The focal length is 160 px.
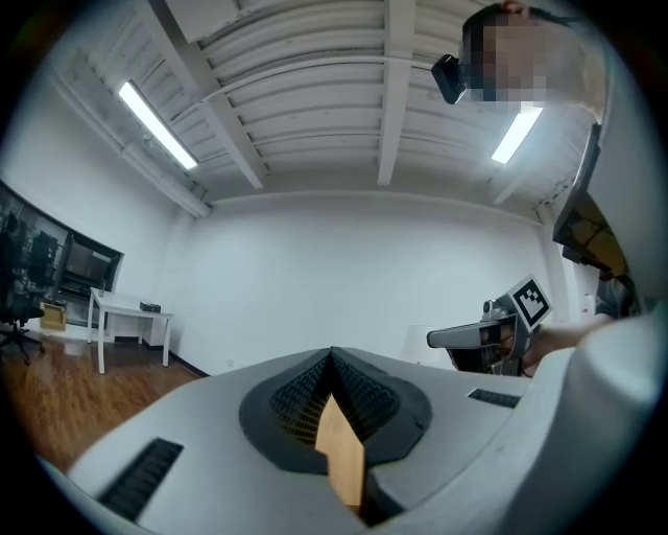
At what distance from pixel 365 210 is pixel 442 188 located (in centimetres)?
92.7

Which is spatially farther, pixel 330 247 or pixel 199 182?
pixel 199 182

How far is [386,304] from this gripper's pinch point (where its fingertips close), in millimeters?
1353

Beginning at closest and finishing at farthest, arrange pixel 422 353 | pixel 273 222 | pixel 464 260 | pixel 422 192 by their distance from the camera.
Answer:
pixel 422 353 < pixel 464 260 < pixel 422 192 < pixel 273 222

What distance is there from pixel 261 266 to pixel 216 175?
1.639 metres

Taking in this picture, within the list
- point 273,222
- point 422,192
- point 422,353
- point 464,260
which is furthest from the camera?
point 273,222

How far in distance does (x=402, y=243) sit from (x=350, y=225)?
0.560 metres

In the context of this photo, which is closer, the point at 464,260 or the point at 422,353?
the point at 422,353

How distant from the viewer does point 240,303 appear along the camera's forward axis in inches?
60.22

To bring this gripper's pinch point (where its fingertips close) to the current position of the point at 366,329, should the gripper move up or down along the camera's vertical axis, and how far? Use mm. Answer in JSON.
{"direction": "down", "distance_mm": 529}

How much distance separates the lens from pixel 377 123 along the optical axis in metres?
1.137

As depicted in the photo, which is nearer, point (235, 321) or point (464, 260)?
point (464, 260)

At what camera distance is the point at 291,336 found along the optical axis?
4.515 ft

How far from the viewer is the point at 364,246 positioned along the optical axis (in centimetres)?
151.7

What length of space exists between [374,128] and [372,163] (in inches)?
16.56

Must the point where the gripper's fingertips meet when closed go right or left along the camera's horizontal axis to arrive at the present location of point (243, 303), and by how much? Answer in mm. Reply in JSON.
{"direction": "left", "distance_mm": 970}

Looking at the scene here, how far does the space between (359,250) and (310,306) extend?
2.343 ft

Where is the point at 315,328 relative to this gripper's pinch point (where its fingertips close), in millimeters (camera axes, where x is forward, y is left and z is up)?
(1261, 172, -542)

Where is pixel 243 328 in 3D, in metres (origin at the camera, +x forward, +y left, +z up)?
(1.451, 0.942, -0.684)

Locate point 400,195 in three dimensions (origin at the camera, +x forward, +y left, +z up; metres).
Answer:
(1.553, -0.719, 0.731)

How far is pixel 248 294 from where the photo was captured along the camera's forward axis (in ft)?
5.074

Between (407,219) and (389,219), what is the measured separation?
19.2 centimetres

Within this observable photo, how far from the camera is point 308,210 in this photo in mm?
1722

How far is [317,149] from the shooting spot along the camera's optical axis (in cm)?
148.9

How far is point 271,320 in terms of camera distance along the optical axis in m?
1.442

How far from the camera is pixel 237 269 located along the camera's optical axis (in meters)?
1.646

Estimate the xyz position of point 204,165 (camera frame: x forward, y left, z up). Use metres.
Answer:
(1.621, 1.817, 1.375)
